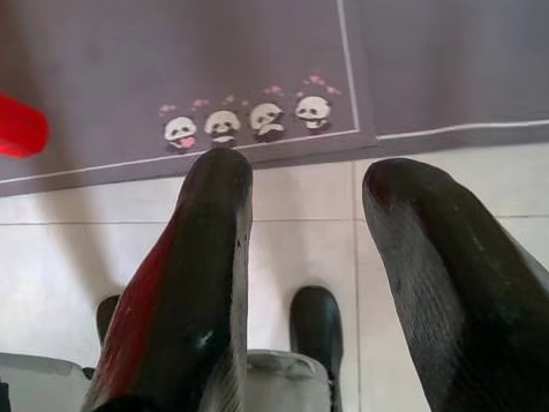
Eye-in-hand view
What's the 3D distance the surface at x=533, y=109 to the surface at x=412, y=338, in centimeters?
It's about 63.4 centimeters.

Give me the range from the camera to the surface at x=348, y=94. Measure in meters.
Around 0.646 meters.

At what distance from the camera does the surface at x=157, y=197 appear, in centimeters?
I'd say 69.8 centimeters.

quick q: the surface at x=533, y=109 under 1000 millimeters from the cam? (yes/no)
yes

